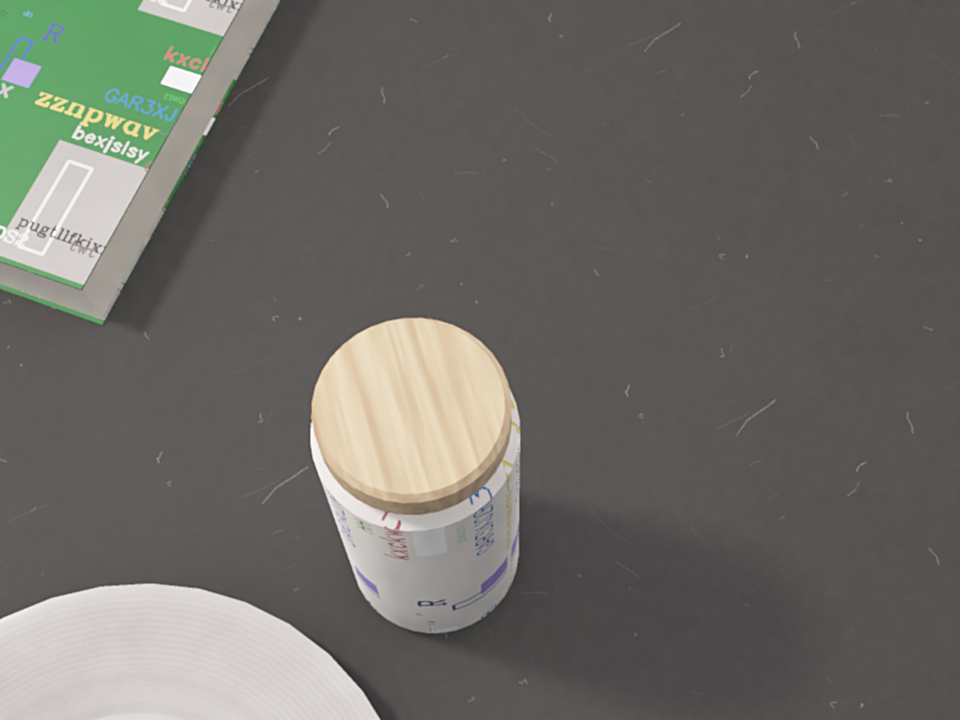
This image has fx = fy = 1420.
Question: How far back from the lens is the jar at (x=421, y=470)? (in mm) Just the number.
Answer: 408

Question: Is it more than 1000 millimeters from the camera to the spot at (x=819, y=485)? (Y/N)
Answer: N.

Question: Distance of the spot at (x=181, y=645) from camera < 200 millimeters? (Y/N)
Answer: N.

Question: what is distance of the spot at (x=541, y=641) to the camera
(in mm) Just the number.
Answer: 538

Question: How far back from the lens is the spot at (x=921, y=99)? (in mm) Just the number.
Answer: 637

